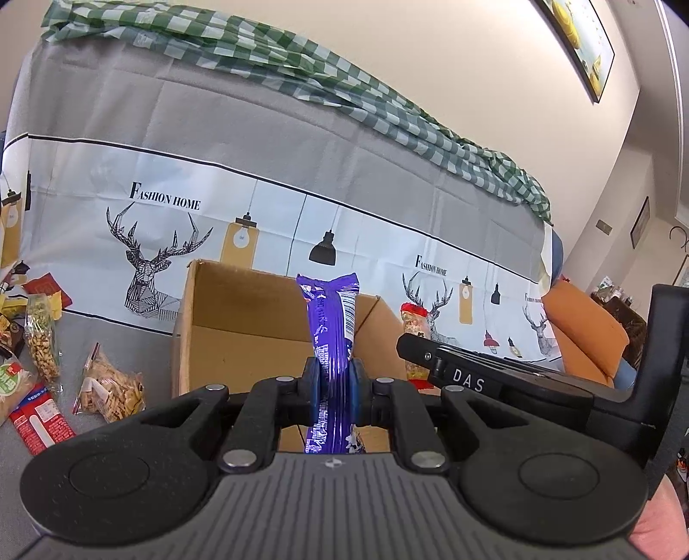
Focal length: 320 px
Which has the lower depth value, the cracker bag at pixel (110, 387) or pixel (438, 27)?
The cracker bag at pixel (110, 387).
Please report the distance between the lens and the orange cushion at pixel (581, 331).
Maybe 40.9 inches.
How far is the open cardboard box at pixel (224, 331) from me, looking through this camera?
Estimated at 16.7 inches.
